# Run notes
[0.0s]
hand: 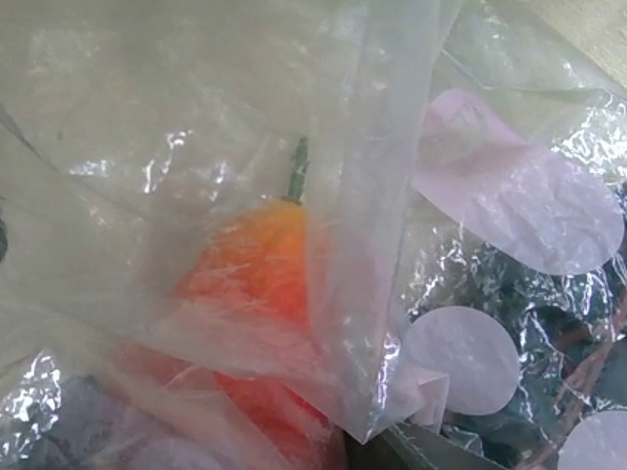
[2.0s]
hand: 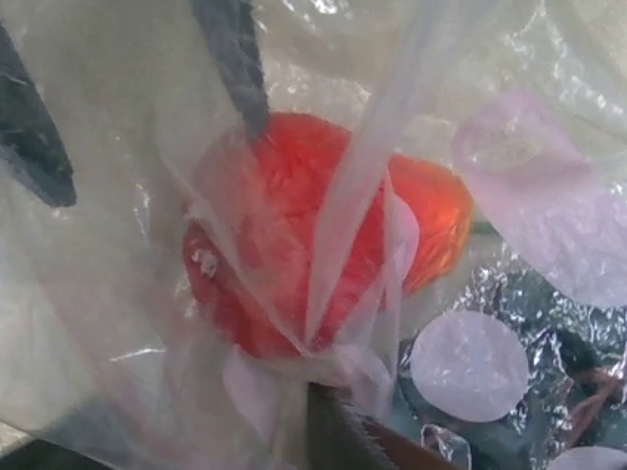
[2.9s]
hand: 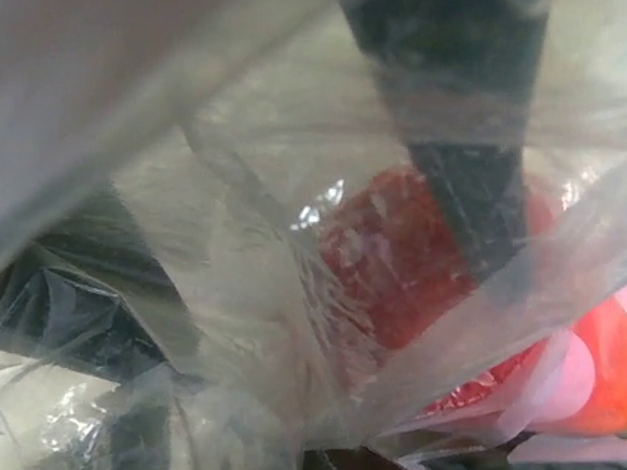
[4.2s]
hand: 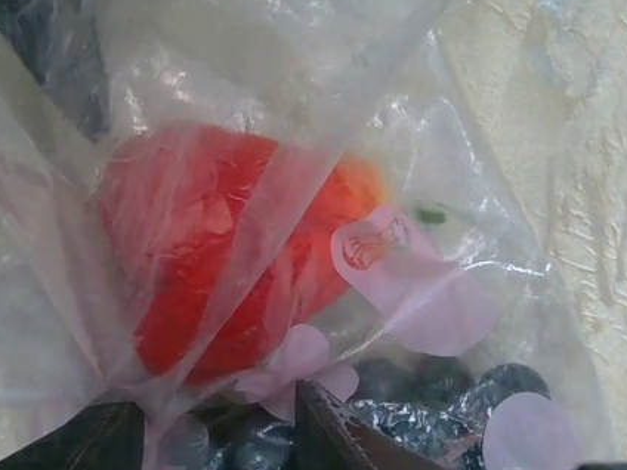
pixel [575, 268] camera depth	20.5 centimeters
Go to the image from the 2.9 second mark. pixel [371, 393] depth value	12.0 centimeters
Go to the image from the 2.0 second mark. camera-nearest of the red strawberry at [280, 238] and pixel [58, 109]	the red strawberry at [280, 238]
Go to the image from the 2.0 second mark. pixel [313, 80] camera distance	18.6 centimeters
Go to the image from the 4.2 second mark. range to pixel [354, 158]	18.1 centimeters
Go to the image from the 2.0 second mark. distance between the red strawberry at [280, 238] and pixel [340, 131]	3.5 centimeters
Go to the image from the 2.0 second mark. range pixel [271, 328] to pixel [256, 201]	3.1 centimeters
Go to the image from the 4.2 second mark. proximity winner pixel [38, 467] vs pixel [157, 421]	pixel [38, 467]
